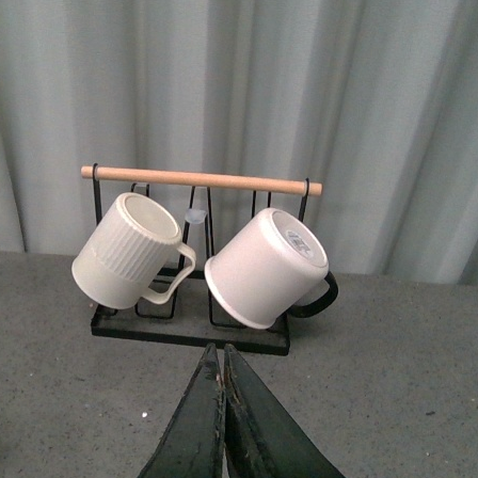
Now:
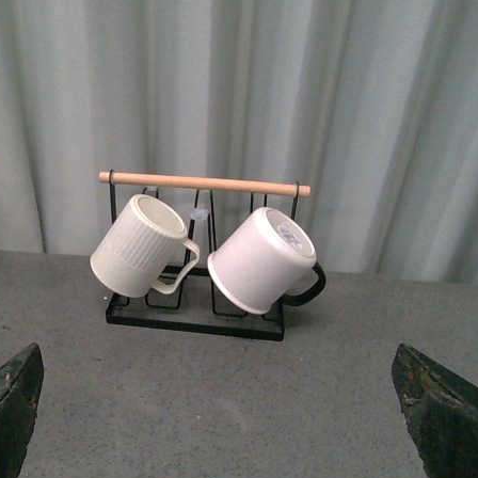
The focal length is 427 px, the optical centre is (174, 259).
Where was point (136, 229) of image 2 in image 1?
[122, 234]
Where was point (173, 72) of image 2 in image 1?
[165, 51]
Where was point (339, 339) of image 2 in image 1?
[350, 353]
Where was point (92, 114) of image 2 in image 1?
[74, 99]
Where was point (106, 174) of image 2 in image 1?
[89, 169]
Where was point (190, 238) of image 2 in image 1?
[184, 242]
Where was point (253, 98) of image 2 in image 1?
[255, 82]
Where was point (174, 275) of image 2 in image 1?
[168, 279]
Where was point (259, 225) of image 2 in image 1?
[265, 230]
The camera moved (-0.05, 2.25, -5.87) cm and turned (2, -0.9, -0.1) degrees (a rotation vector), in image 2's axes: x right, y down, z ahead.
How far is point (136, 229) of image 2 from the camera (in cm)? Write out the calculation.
Match in image 1: (122, 234)
Lens distortion: small
With the camera's turn undone = (122, 234) rotated by (-2, 0.9, 0.1) degrees = (129, 249)
Shift in y = 249 − 229 = 20 px
Pixels from centre = 249 − 259 = -10 px
Depth = (focal length × move down − pixels from centre × move ahead) ÷ shift = (427 × 2.25 − (-10) × (-5.87)) ÷ 20 = (960.75 − 58.7) ÷ 20 = 902.05 ÷ 20 = 45.1 cm
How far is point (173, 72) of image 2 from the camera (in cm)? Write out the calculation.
Match in image 1: (165, 51)
Lens distortion: small
With the camera's turn undone = (165, 51) rotated by (-2, 0.9, 0.1) degrees = (172, 69)
Shift in y = 69 − 72 = -3 px, too small to triangulate
Estimated depth ≈ 56.2 cm
